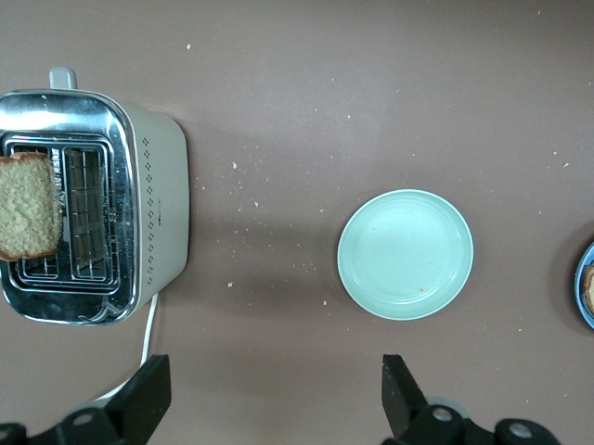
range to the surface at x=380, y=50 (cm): 49.9
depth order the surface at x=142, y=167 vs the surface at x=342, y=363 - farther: surface at x=342, y=363
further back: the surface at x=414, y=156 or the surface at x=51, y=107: surface at x=414, y=156
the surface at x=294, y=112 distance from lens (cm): 51.8
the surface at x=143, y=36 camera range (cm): 50.6
